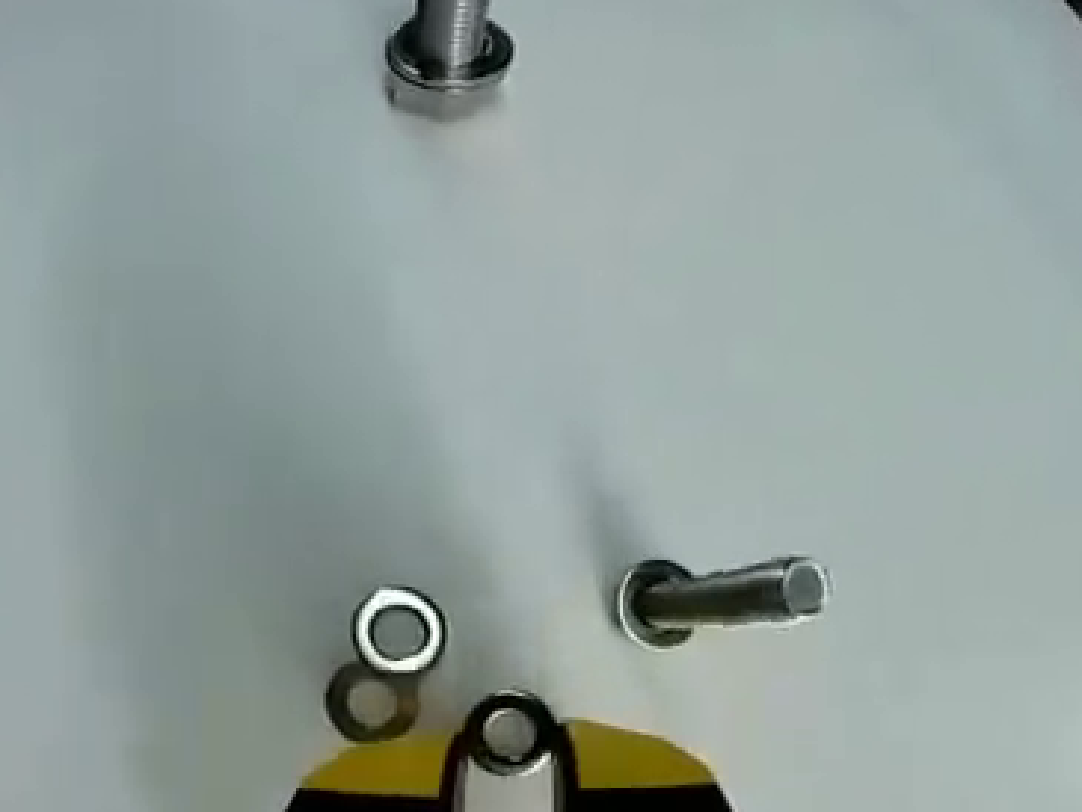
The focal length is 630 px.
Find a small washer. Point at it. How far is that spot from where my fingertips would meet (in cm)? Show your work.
Where the fingertips would meet: pixel (531, 700), depth: about 12.8 cm
Small washer: pixel (389, 603), depth: about 13.1 cm
Forward = object depth - fingertip depth = 13.1 - 12.8 = 0.3 cm
Right of the fingertips: about -3.1 cm
Down from the fingertips: about -2.1 cm
Total distance = sqrt(forward^2 + right^2 + down^2) = sqrt(0.3^2 + (-3.1)^2 + (-2.1)^2) = 3.8 cm
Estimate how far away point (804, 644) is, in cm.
13.7
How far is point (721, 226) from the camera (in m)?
0.166
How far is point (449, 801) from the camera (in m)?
0.082
